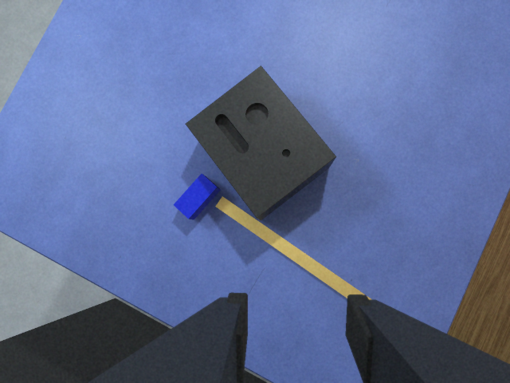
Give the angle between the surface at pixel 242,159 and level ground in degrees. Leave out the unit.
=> 0
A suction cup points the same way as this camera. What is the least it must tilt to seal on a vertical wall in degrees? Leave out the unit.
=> 81
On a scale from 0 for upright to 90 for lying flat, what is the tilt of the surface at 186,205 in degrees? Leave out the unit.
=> 90
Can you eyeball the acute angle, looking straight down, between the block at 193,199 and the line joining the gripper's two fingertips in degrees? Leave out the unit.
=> 49
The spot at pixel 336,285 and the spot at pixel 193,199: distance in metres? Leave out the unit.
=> 0.19
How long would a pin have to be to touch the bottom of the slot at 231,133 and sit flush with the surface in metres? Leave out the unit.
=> 0.01
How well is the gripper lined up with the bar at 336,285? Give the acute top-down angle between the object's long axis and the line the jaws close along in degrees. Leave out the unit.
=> 34
